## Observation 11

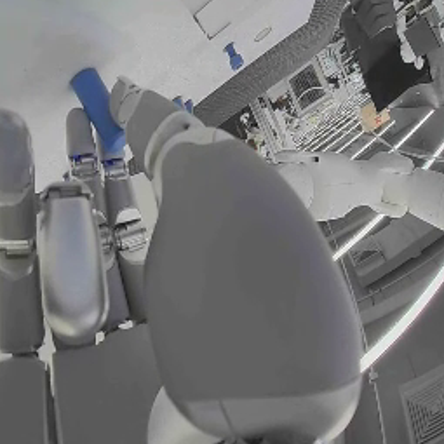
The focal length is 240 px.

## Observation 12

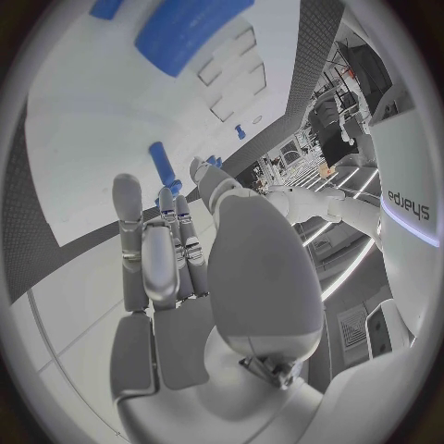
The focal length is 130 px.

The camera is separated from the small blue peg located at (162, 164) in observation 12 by 0.12 metres.
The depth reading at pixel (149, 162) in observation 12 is 0.14 metres.
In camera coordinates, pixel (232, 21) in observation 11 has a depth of 0.16 metres.
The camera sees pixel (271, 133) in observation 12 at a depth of 0.36 metres.
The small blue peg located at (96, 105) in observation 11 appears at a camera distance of 0.10 metres.
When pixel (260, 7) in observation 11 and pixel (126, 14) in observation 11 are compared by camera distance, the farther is pixel (260, 7) in observation 11.
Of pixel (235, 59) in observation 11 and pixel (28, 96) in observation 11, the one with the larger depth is pixel (235, 59) in observation 11.
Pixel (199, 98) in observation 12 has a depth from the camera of 0.10 metres.
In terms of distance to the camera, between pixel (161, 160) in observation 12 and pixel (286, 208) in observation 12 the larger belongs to pixel (286, 208) in observation 12.
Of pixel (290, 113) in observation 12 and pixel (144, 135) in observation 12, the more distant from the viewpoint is pixel (290, 113) in observation 12.
